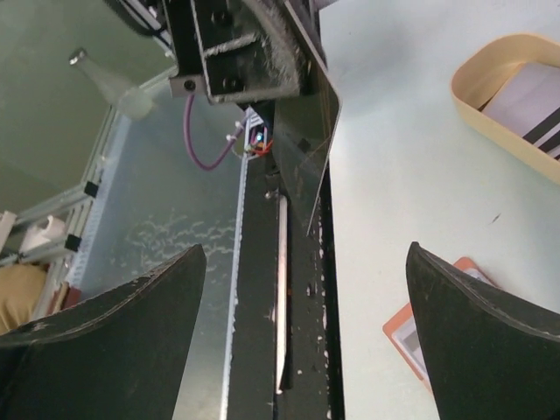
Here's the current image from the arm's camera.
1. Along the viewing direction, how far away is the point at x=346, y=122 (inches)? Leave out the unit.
20.1
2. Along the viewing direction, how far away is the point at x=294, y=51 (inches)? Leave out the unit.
5.0
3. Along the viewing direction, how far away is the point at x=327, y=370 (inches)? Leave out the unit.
14.2
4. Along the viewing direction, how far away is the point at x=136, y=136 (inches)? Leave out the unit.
32.3
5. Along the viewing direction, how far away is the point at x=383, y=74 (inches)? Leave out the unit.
20.3
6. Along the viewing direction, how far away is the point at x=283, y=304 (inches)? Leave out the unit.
16.7
